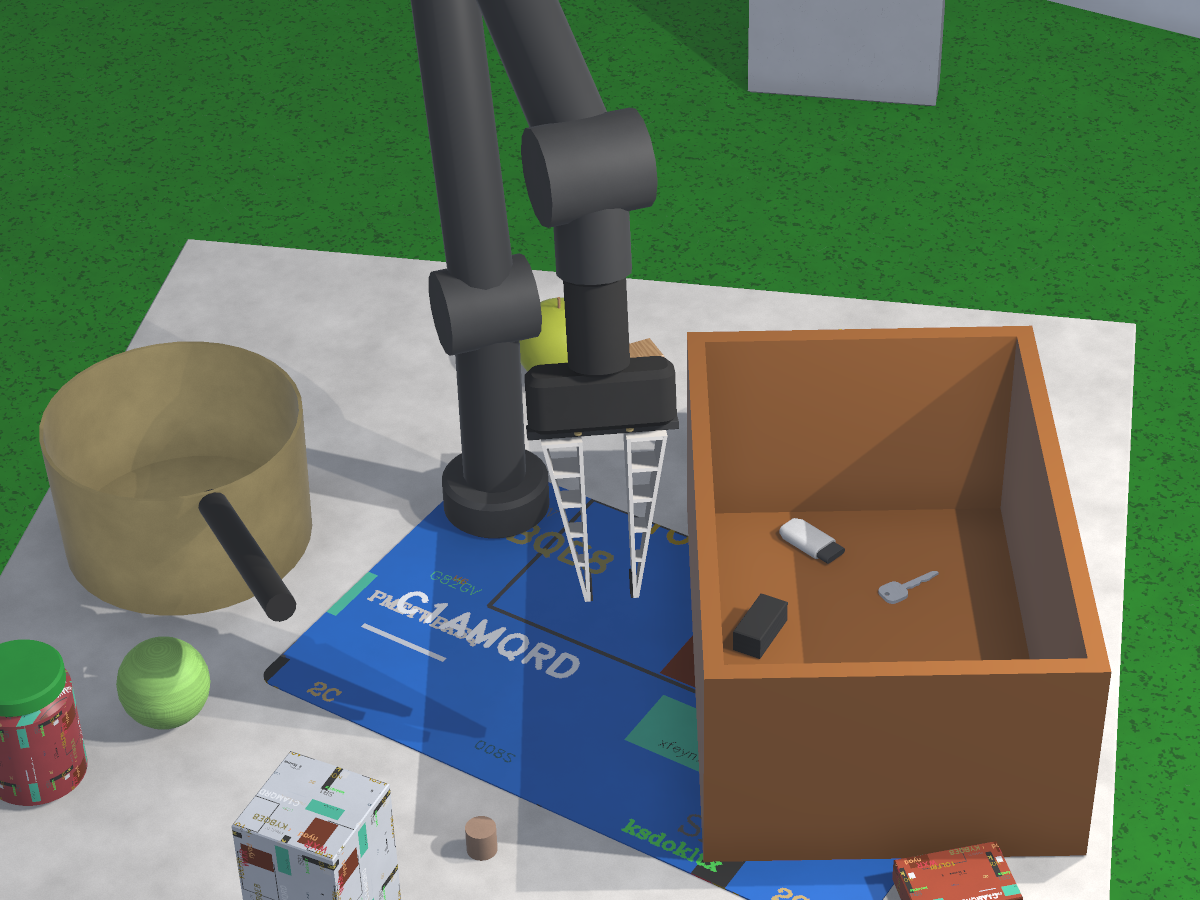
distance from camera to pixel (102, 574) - 1.98m
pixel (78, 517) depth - 1.95m
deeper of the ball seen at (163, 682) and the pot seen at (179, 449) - the pot
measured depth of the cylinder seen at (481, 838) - 1.77m
